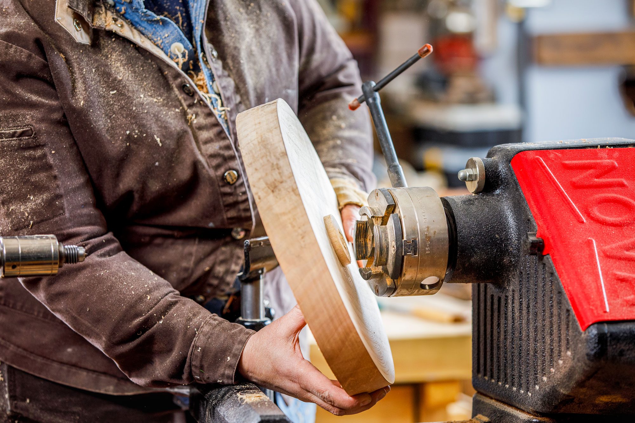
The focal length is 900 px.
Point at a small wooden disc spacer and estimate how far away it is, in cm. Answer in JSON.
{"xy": [337, 239], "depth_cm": 80.1}
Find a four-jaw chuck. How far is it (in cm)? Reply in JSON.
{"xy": [403, 241], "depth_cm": 80.8}
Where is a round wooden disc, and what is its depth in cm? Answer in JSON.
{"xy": [312, 249], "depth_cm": 73.0}
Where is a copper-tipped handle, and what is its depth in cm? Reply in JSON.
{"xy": [393, 74], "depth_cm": 94.9}
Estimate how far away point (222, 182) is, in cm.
99.8
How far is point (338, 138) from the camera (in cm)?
114.2
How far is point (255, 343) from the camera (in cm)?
84.0
